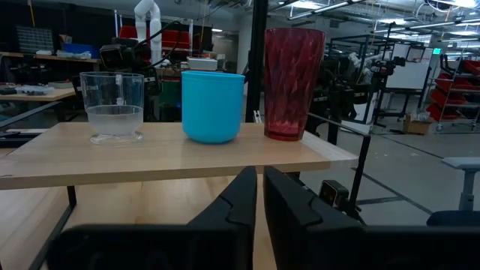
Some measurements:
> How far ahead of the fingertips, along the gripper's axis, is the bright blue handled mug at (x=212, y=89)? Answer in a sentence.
In the pointing direction, the distance still to close between the jaws and the bright blue handled mug at (x=212, y=89) is 20.5 centimetres.
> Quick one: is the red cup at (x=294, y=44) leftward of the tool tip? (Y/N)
N
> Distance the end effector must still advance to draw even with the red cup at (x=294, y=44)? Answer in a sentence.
The fingertips would draw even with the red cup at (x=294, y=44) after a forward move of 25.0 centimetres.
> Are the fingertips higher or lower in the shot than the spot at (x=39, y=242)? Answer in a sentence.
The fingertips are higher in the shot.
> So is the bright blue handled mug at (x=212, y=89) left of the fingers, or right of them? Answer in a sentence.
To grasp the bright blue handled mug at (x=212, y=89), the jaws have to slide left.
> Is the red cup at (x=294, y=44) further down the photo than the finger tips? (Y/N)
N.
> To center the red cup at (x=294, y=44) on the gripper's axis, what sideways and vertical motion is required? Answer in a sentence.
To line the gripper up with the red cup at (x=294, y=44) in its own frame, it should move 5.9 centimetres to the right and 6.1 centimetres up.
